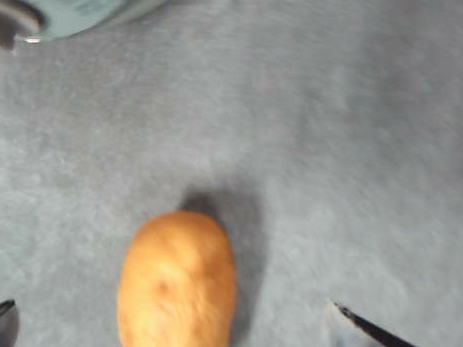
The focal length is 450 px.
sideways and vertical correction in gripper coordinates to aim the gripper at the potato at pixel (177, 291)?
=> 0.1 centimetres to the left, 3.5 centimetres down
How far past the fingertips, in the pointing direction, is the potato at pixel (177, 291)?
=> approx. 7.4 centimetres
